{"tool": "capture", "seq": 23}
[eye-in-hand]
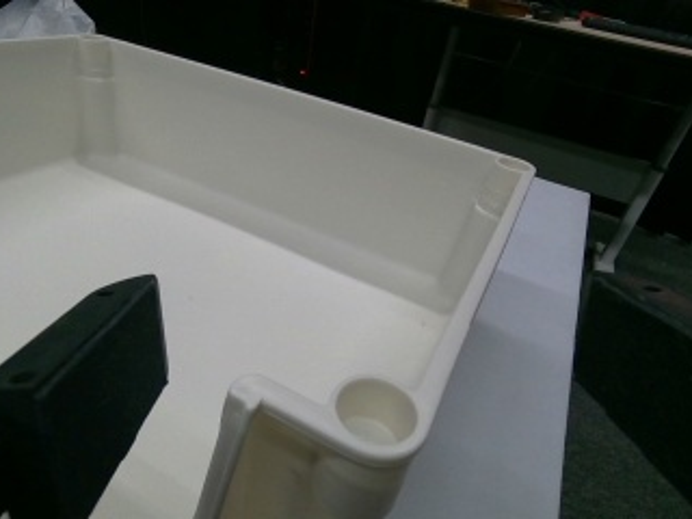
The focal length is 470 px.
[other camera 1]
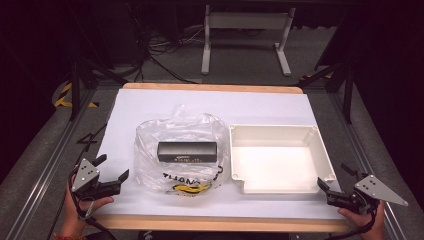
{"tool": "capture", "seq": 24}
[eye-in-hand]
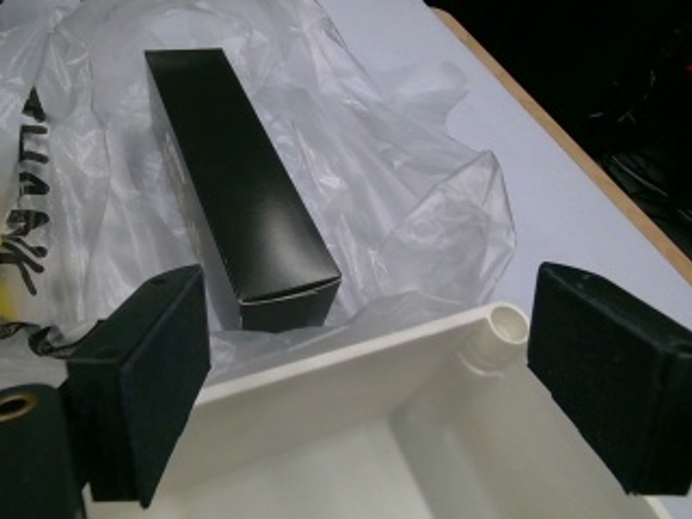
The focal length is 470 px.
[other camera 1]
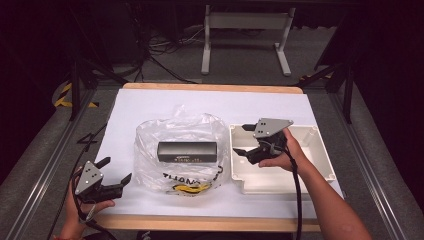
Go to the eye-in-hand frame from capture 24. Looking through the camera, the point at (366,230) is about 29.1 centimeters away.
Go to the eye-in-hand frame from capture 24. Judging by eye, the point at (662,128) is 187.5 centimeters from the camera.
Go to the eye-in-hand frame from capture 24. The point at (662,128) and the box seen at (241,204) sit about 215.5 centimeters from each other.
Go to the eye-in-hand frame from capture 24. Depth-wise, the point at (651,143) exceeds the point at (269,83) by 153.8 centimeters.
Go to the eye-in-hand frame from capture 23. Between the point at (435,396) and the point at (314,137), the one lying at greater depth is the point at (314,137).
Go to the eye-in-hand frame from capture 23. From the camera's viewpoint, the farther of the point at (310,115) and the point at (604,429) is the point at (604,429).
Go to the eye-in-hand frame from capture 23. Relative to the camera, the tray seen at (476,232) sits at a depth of 24.1 centimeters.
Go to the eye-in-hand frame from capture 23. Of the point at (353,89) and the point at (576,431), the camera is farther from the point at (353,89).
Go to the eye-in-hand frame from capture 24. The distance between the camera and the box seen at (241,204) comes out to 22.1 centimeters.
